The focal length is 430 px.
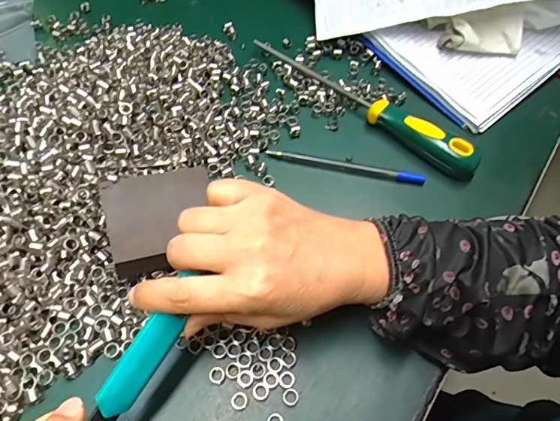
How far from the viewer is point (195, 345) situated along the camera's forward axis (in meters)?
0.297

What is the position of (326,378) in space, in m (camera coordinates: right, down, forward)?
(0.033, 0.117, 0.296)

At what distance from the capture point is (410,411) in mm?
285

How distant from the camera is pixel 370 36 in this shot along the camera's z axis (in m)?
0.449

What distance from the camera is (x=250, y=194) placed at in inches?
9.65

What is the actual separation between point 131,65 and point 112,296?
214mm

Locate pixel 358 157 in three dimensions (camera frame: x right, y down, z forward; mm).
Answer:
(72, -48, 388)

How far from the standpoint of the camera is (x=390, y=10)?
43.5 centimetres

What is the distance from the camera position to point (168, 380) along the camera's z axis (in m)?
0.294

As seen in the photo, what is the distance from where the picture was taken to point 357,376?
29.6cm

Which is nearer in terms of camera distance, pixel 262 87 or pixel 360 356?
pixel 360 356

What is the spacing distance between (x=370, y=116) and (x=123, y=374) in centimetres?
29.9

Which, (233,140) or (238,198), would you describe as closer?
(238,198)

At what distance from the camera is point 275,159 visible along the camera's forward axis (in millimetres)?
390

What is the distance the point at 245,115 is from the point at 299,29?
0.445 ft

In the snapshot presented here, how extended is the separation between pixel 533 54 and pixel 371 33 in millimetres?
174

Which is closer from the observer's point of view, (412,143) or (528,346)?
(528,346)

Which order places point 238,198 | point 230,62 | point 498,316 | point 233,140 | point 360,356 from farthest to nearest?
point 230,62 → point 233,140 → point 360,356 → point 498,316 → point 238,198

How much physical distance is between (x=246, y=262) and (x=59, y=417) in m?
0.125

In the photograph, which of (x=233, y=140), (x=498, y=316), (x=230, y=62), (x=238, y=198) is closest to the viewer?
(x=238, y=198)

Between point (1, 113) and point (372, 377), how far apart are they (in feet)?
1.232

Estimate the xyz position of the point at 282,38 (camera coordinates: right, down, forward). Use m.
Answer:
(0.003, -0.189, 0.468)

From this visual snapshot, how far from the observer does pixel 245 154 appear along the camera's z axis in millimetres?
384
